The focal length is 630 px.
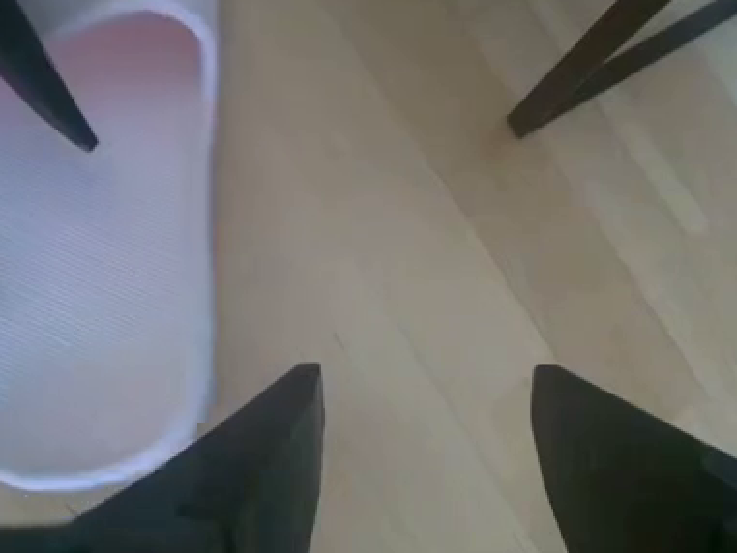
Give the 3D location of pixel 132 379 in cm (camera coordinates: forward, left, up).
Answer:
(20.5, 7.6, -3.4)

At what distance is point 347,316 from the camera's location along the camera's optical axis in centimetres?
23.9

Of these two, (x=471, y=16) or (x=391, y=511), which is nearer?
(x=391, y=511)

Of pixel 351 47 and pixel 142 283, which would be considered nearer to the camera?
pixel 142 283

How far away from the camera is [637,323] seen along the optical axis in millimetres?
255

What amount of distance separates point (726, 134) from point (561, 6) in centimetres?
9.3

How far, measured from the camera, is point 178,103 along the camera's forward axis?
0.23m

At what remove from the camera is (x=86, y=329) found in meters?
0.21

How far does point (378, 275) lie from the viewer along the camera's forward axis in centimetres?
24.4

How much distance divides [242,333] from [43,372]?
6.6 centimetres

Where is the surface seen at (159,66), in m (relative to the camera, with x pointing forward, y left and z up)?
(0.230, 0.075, 0.075)

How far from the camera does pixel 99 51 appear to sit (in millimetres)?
226

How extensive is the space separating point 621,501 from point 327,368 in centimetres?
16.2

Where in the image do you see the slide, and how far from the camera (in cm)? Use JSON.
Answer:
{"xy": [76, 273], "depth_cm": 21.1}

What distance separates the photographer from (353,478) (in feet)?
0.74

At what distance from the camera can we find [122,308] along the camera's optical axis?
0.693ft

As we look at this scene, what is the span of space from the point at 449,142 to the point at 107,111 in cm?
13.0
